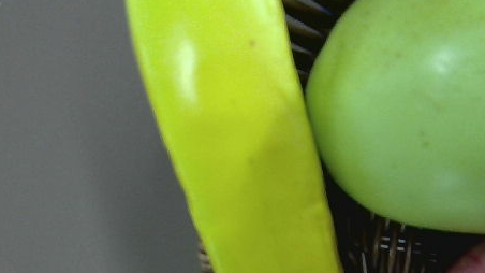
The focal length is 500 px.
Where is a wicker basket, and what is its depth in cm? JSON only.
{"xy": [393, 261], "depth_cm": 18.1}
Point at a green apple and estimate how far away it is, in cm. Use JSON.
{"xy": [443, 86], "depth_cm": 9.5}
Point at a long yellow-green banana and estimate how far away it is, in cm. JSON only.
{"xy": [205, 11], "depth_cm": 9.8}
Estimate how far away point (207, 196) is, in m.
0.113
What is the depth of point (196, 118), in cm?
10.6
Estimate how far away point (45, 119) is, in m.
0.210
